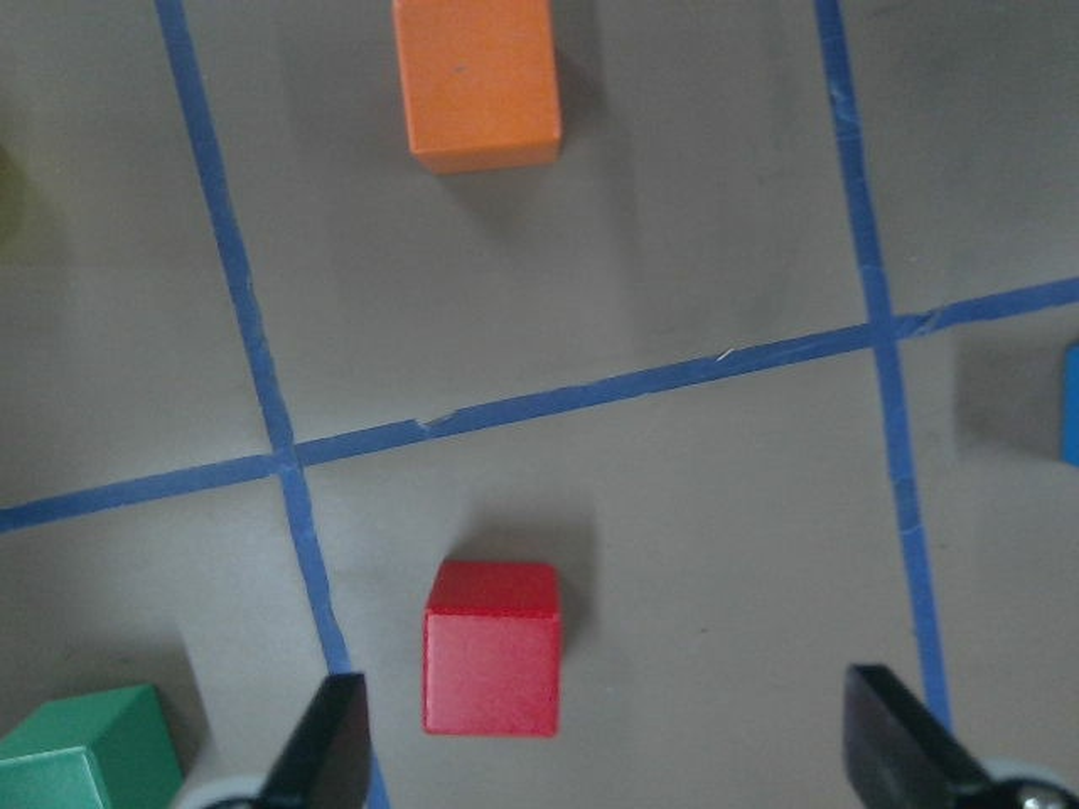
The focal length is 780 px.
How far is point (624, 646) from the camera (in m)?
0.331
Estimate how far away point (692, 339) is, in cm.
31.2
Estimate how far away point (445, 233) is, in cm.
30.4
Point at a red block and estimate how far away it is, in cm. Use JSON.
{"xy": [493, 619], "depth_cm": 27.6}
